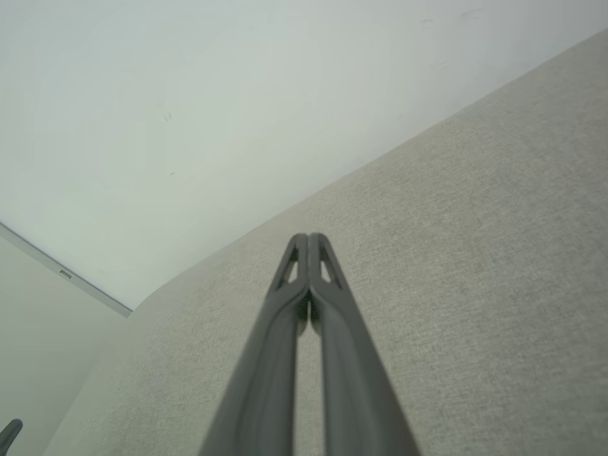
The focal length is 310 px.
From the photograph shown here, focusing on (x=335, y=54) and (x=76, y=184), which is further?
(x=76, y=184)

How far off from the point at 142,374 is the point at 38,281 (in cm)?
82.8

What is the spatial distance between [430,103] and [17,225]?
3.972 ft

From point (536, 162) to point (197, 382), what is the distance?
390 mm

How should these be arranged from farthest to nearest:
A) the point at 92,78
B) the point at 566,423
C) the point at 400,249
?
the point at 92,78 > the point at 400,249 > the point at 566,423

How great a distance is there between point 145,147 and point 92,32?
23.3cm

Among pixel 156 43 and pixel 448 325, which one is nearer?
pixel 448 325

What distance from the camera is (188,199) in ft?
2.543

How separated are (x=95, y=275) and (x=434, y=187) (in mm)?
1123

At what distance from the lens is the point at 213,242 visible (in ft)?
2.790

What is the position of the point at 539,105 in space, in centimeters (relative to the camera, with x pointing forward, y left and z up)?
(30.3, -24.0, 12.5)

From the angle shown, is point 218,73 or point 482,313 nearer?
point 482,313

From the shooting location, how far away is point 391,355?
0.218 m

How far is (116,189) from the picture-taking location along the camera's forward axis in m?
0.790

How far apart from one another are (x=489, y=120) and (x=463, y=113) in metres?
0.070

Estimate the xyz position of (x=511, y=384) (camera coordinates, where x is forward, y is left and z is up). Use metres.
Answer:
(0.166, -0.114, -0.086)

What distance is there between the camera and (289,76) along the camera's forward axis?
22.36 inches

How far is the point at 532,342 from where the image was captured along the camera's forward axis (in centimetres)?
17.1

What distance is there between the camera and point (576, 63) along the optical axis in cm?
32.0

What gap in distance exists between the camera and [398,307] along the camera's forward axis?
0.239 m

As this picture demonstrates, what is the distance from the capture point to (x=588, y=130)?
0.241 meters

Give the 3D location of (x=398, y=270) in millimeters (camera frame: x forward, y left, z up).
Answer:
(264, -81, -36)

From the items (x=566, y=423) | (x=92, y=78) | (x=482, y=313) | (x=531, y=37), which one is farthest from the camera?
(x=92, y=78)
